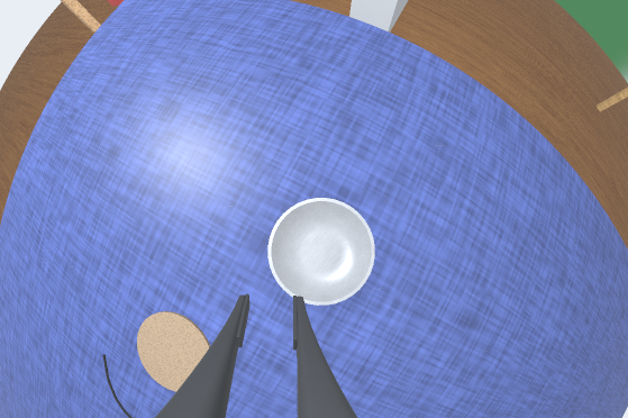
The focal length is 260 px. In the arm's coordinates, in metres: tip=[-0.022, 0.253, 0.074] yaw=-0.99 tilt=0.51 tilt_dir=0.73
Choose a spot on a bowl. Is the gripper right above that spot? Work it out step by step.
Bowl: pixel (321, 251)
Going straight down, the gripper lands at: (283, 285)
Gap right in the picture ≈ 0.033 m
Gap up in the picture ≈ 0.030 m
Picture right, in the arm's axes = (cos(yaw), sin(yaw)) = (cos(-0.99), sin(-0.99)) = (0.549, -0.836)
Picture up, in the arm's axes = (-sin(yaw), cos(yaw)) = (0.836, 0.549)
Move = gap right × picture right + gap up × picture up = 0.033 × (0.549, -0.836) + 0.030 × (0.836, 0.549) = (0.043, -0.011) m
New position = tip + move = (-0.022, 0.253) + (0.043, -0.011) = (0.021, 0.242) m
Distance to move = √(0.043² + (-0.011)²) = 0.044 m
Lined up (within 0.02 m)? 0.044 ≥ 0.02, so no
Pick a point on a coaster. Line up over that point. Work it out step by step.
Coaster: pixel (171, 347)
Going straight down, the gripper lands at: (283, 285)
Gap right in the picture ≈ -0.122 m
Gap up in the picture ≈ -0.079 m
Picture right, in the arm's axes = (cos(yaw), sin(yaw)) = (cos(-0.99), sin(-0.99)) = (0.549, -0.836)
Picture up, in the arm's axes = (-sin(yaw), cos(yaw)) = (0.836, 0.549)
Move = gap right × picture right + gap up × picture up = -0.122 × (0.549, -0.836) + (-0.079) × (0.836, 0.549) = (-0.133, 0.059) m
New position = tip + move = (-0.022, 0.253) + (-0.133, 0.059) = (-0.155, 0.312) m
Distance to move = √((-0.133)² + 0.059²) = 0.145 m
Lined up to begin with (within 0.02 m)? 0.145 ≥ 0.02, so no
